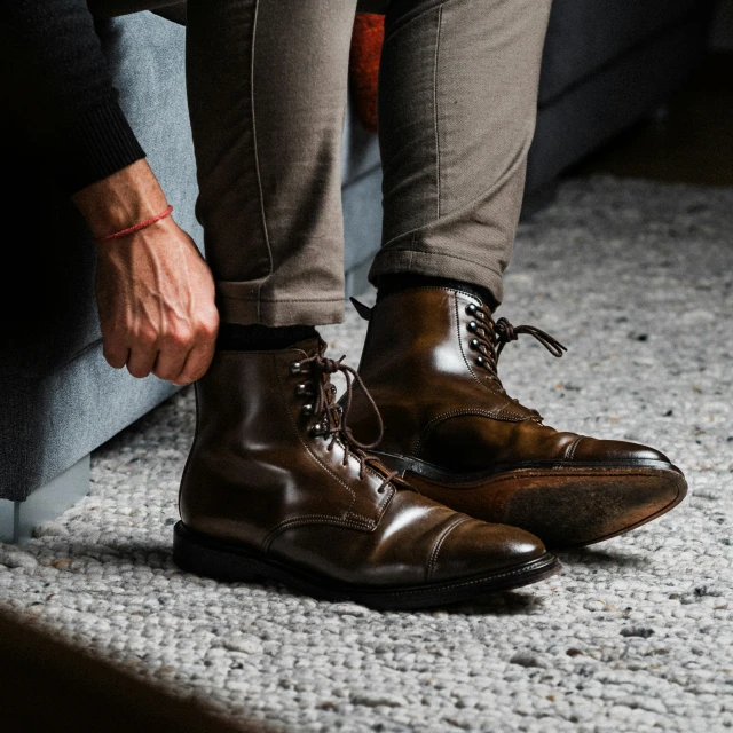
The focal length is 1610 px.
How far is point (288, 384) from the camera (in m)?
1.248
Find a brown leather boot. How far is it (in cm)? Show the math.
Position in the image: (325, 497)
Edge pixels: (198, 428), (514, 586)
Apparent size = √((514 - 198)² + (586 - 428)²) = 353 px
Real size ≈ 27.4 cm
Depth = focal length · real size / apparent size = 1610 · 27.4 / 353 = 125.0 cm
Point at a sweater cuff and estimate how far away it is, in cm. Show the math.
Position in the image: (99, 147)
Edge pixels: (65, 189), (124, 113)
Apparent size = √((124 - 65)² + (189 - 113)²) = 96 px
Real size ≈ 7.1 cm
Depth = focal length · real size / apparent size = 1610 · 7.1 / 96 = 119.1 cm
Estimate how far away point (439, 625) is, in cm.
122.8
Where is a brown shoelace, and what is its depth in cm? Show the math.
Position in the image: (340, 414)
Edge pixels: (313, 354), (383, 490)
Apparent size = √((383 - 313)² + (490 - 354)²) = 153 px
Real size ≈ 12.0 cm
Depth = focal length · real size / apparent size = 1610 · 12.0 / 153 = 126.3 cm
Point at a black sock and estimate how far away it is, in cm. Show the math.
Position in the image: (431, 282)
Edge pixels: (379, 280), (493, 294)
Apparent size = √((493 - 379)² + (294 - 280)²) = 115 px
Real size ≈ 9.9 cm
Depth = focal length · real size / apparent size = 1610 · 9.9 / 115 = 138.6 cm
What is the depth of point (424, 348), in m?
1.360
